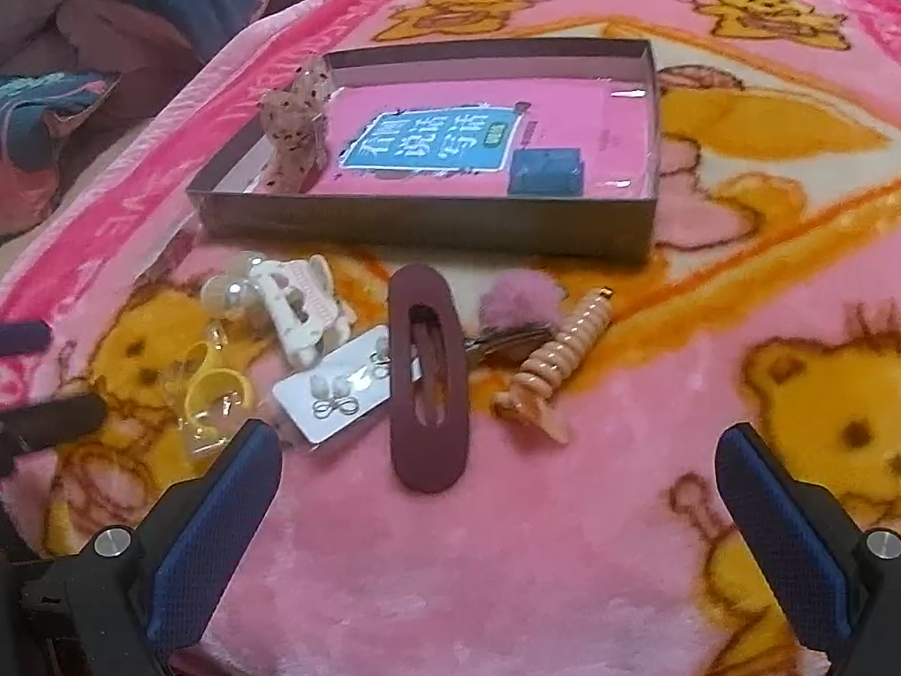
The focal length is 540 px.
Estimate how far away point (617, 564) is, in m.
0.18
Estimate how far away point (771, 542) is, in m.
0.08
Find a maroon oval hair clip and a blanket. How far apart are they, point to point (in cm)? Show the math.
Maroon oval hair clip: pixel (431, 409), depth ≈ 21.9 cm
Blanket: pixel (882, 269), depth ≈ 25.2 cm
Gap across the image ≈ 25.4 cm
Depth gap = 25.2 - 21.9 = 3.3 cm
Distance = sqrt(gap across the image^2 + depth gap^2) = sqrt(25.4^2 + 3.3^2) = 25.6 cm
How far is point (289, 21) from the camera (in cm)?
65.1
